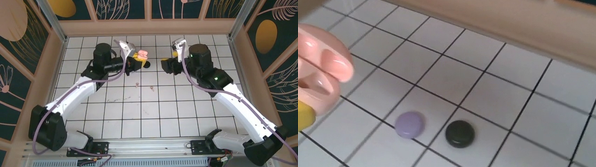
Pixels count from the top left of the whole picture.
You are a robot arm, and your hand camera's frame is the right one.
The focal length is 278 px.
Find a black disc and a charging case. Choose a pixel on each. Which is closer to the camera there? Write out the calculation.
Black disc: at (460, 133), depth ≈ 45.0 cm
Charging case: at (302, 75), depth ≈ 15.8 cm
Compare the depths: 15.8 < 45.0
Closer to the camera: charging case
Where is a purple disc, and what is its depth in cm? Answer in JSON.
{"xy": [409, 124], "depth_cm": 47.3}
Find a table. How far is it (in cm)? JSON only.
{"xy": [532, 124], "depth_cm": 46.7}
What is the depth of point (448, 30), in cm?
64.5
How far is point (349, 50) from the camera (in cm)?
63.9
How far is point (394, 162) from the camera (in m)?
0.45
